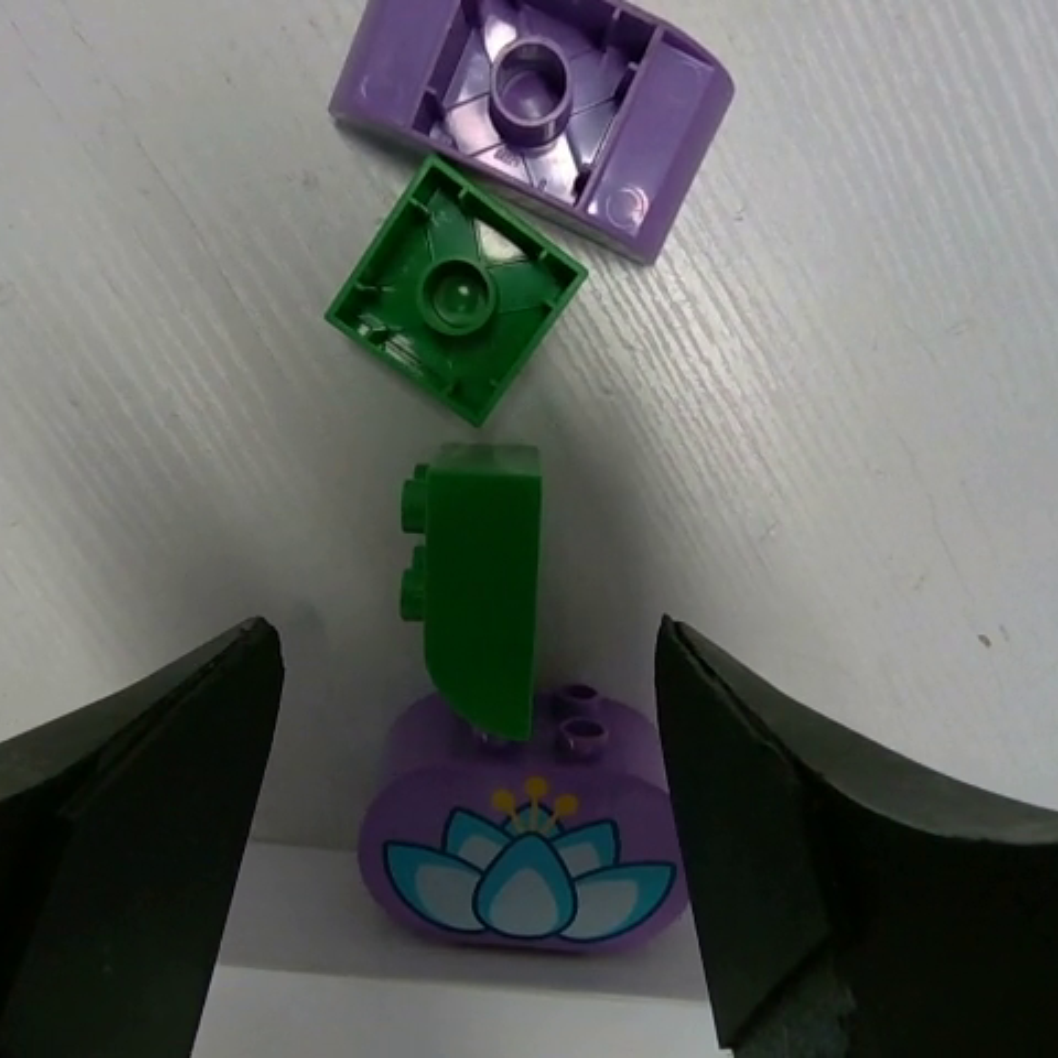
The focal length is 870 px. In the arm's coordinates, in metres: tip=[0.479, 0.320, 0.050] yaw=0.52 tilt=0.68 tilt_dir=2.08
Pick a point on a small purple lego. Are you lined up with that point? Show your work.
Small purple lego: pixel (583, 104)
Going straight down, the gripper lands at: (466, 637)
Gap right in the image ≈ 0.018 m
Gap up in the image ≈ 0.089 m
Image right, in the arm's axes = (cos(yaw), sin(yaw)) = (cos(0.52), sin(0.52)) = (0.868, 0.497)
Image up, in the arm's axes = (-sin(yaw), cos(yaw)) = (-0.497, 0.868)
Move = gap right × image right + gap up × image up = 0.018 × (0.868, 0.497) + 0.089 × (-0.497, 0.868) = (-0.029, 0.086) m
Target = tip + move = (0.479, 0.320) + (-0.029, 0.086) = (0.450, 0.406) m
Distance to move = √((-0.029)² + 0.086²) = 0.091 m
Lined up (within 0.02 m)? 0.091 ≥ 0.02, so no
